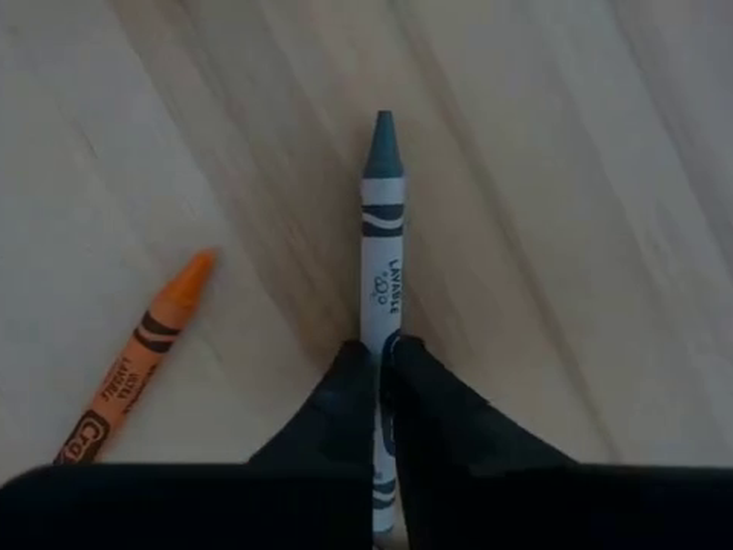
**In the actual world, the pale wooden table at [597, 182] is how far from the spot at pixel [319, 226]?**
0.056 meters

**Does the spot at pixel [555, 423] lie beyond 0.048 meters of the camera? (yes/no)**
Yes

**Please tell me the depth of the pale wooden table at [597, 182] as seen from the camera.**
0.102 meters

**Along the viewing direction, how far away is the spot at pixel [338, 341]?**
0.108 meters

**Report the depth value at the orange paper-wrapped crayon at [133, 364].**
0.103 meters

